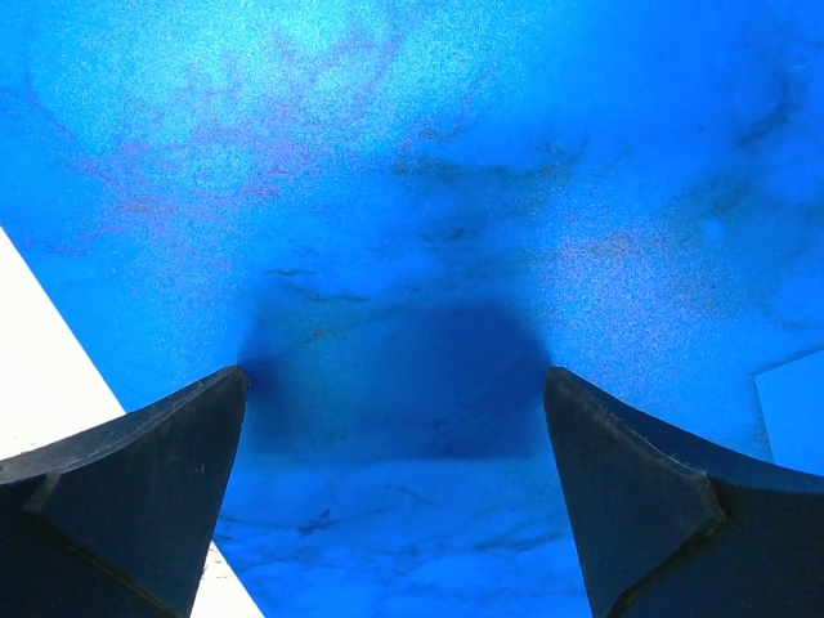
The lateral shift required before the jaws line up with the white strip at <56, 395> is 4.1 in left.
